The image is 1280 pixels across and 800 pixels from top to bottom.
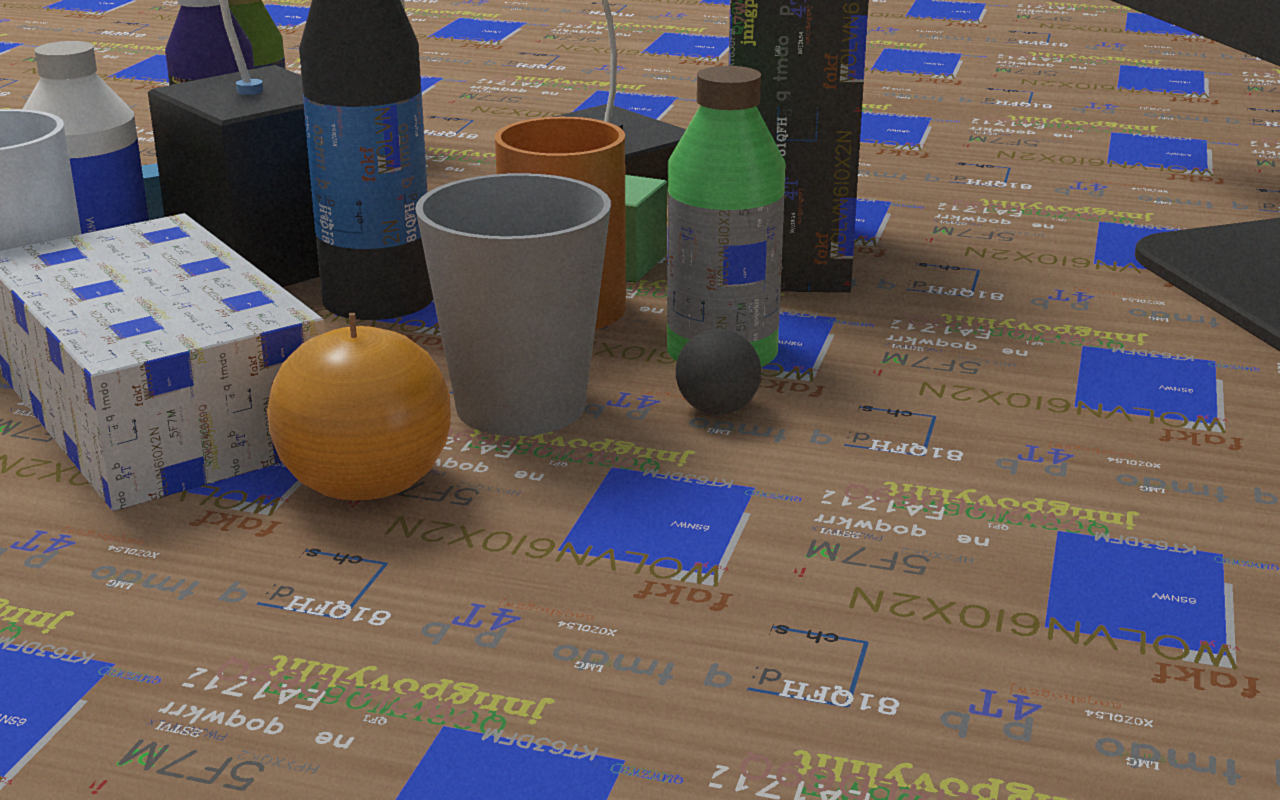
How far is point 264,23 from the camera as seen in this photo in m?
1.044

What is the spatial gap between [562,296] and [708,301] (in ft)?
0.337

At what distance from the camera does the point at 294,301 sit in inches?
28.65

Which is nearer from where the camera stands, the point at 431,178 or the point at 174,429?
the point at 174,429

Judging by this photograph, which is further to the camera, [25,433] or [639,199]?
[639,199]

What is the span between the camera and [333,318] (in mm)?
870

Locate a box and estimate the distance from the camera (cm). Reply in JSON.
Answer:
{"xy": [148, 354], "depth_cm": 67.8}

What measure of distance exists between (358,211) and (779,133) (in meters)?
0.222

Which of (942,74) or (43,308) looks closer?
(43,308)

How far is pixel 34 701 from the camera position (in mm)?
571

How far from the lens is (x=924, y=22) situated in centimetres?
146.1

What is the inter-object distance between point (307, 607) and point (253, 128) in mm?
333

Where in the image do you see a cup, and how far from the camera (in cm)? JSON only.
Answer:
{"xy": [516, 295], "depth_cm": 70.9}

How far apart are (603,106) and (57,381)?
0.514 m

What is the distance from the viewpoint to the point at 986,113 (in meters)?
1.209

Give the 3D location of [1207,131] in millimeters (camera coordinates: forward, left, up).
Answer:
(1169, -402, 190)

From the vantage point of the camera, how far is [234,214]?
87.2cm

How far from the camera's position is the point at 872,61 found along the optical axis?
1.341m

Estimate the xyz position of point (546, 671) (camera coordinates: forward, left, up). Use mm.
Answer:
(587, 33, -97)
